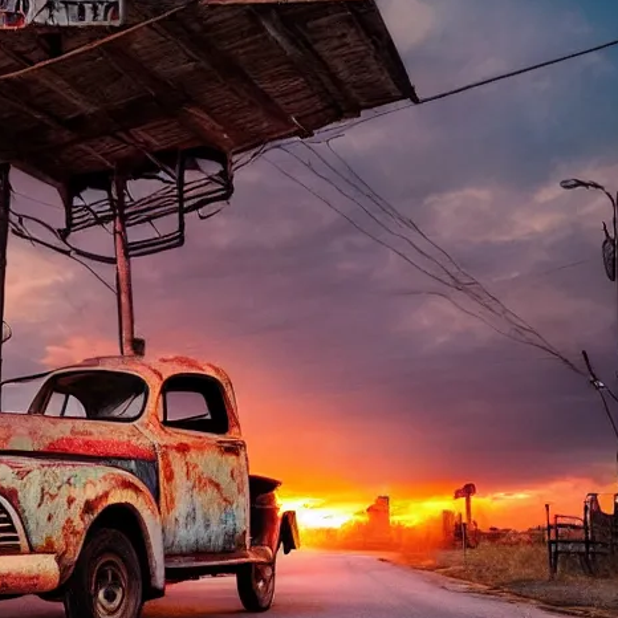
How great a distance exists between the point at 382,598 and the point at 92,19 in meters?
9.73

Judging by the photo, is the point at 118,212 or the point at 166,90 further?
the point at 118,212

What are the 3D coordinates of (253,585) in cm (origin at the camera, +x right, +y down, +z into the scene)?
(-59, 298, 1048)

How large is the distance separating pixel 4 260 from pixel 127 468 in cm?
1298

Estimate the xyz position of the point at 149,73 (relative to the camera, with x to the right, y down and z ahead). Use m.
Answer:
(-2.81, -4.13, 17.44)

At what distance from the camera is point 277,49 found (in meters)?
16.8

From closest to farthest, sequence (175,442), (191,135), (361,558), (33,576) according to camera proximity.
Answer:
(33,576)
(175,442)
(191,135)
(361,558)

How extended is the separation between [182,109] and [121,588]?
12587mm

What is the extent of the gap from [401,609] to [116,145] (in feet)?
41.2

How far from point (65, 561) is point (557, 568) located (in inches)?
604

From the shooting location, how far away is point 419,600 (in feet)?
42.2

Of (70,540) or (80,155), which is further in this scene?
(80,155)

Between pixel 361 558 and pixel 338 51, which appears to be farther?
pixel 361 558

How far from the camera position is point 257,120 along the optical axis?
19.6 m

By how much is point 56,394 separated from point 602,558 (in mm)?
14778

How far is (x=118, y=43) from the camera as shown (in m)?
16.2

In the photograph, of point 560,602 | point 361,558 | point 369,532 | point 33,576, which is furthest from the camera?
point 369,532

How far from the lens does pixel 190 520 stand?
8881 millimetres

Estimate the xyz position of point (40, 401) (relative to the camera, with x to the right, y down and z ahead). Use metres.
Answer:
(-2.65, 0.91, 9.66)

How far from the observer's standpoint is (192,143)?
2045cm

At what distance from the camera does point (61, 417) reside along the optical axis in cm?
840

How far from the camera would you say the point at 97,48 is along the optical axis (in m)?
16.4

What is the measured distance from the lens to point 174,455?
29.0 ft
